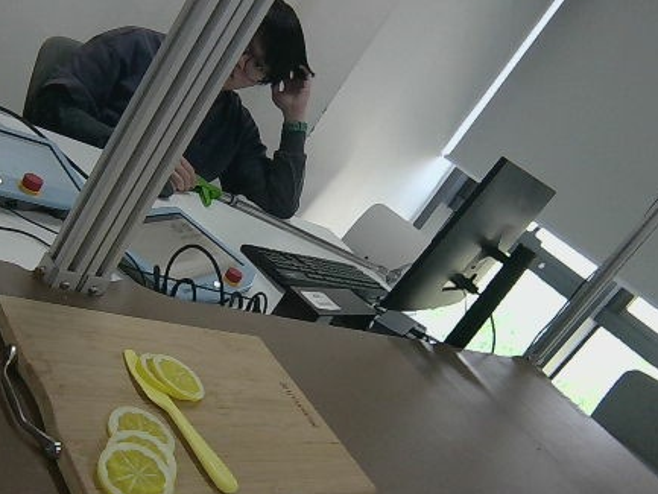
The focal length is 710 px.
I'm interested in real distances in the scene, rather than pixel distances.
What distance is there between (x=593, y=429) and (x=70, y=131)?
1261 millimetres

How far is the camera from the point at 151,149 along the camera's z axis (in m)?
0.647

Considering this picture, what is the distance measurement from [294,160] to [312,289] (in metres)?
0.579

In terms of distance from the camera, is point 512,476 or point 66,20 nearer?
point 512,476

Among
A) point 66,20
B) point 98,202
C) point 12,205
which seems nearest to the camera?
point 98,202

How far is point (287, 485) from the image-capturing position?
611 mm

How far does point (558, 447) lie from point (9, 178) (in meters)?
0.988

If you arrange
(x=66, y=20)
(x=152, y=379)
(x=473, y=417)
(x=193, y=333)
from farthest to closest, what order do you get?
(x=66, y=20)
(x=473, y=417)
(x=193, y=333)
(x=152, y=379)

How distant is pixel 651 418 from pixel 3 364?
2.247 m

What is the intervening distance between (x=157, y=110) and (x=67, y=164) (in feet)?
2.014

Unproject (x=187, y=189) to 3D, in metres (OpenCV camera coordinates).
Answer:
(-0.310, -0.127, 1.544)

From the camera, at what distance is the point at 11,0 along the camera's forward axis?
237.2cm

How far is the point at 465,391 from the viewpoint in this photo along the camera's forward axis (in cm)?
118.3

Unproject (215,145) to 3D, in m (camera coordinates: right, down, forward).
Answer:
(-0.287, -0.256, 1.786)

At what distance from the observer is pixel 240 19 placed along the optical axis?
24.57 inches

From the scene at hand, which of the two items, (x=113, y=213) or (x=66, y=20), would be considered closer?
(x=113, y=213)

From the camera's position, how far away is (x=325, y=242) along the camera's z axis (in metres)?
1.843

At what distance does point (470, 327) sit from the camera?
1.400 meters

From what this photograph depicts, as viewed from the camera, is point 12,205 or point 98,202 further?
point 12,205

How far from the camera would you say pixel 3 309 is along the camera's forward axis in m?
0.577

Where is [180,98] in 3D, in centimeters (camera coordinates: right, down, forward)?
(-13.3, -13.3, 63.4)

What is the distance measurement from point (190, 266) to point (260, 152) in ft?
2.508

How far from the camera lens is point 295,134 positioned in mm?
1787
